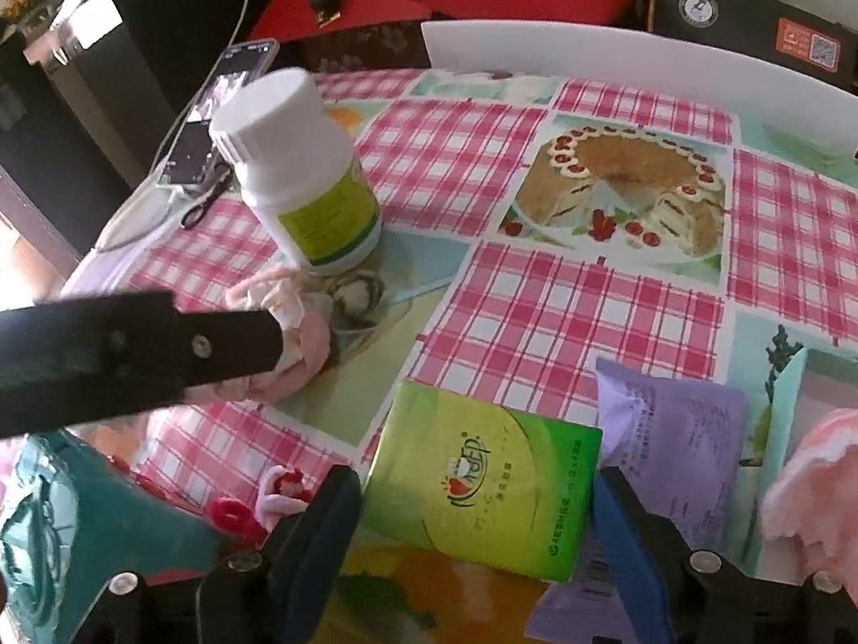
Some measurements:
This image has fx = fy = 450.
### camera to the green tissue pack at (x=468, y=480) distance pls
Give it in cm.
It's about 11.3 centimetres away.

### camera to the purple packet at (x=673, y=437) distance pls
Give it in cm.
It's about 13.9 centimetres away.

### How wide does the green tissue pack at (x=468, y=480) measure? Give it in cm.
That'd be about 5.8 centimetres.

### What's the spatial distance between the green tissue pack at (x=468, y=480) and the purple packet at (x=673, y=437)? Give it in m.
That's roughly 0.074 metres.

